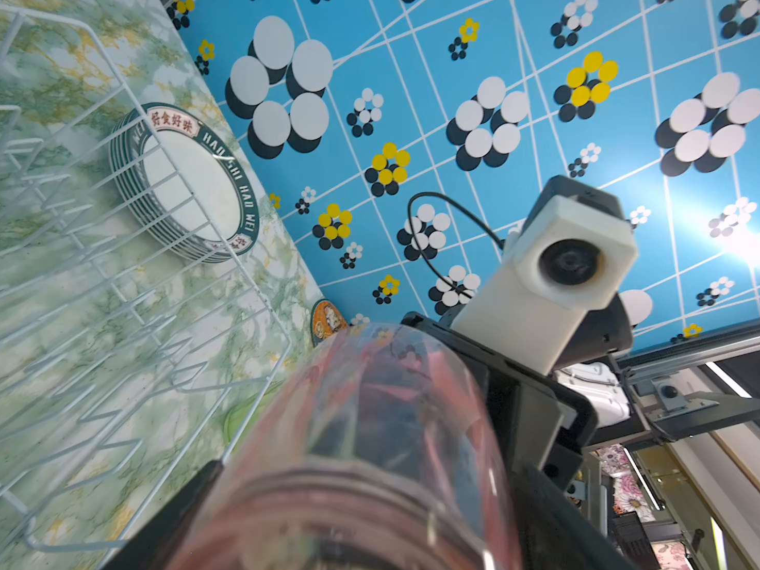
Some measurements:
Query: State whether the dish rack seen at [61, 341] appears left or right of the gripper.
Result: left
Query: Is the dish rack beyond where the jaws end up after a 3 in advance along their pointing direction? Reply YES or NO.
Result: YES
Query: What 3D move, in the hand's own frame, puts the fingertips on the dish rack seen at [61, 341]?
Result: left: 10.2 in, down: 3.6 in, forward: 7.3 in
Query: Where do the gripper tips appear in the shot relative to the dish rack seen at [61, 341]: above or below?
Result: below
